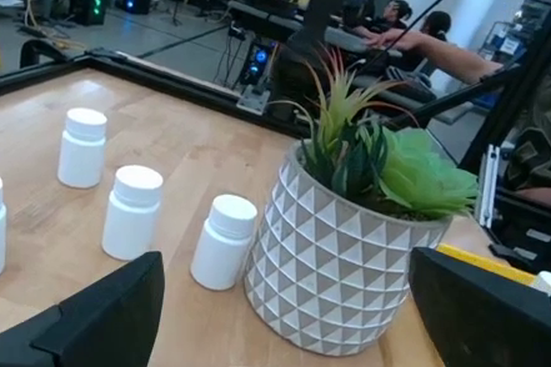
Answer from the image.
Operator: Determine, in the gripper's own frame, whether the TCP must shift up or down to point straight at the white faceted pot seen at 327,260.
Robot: Down.
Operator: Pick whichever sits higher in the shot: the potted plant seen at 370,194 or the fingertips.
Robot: The potted plant seen at 370,194.
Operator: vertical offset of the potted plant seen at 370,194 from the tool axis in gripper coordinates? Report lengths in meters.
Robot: Down 0.034m.
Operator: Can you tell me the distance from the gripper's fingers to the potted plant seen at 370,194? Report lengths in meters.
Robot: 0.164m.
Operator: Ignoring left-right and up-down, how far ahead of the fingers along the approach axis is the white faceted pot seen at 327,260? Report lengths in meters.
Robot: 0.141m.
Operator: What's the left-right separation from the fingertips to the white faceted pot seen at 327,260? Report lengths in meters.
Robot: Right 0.043m.
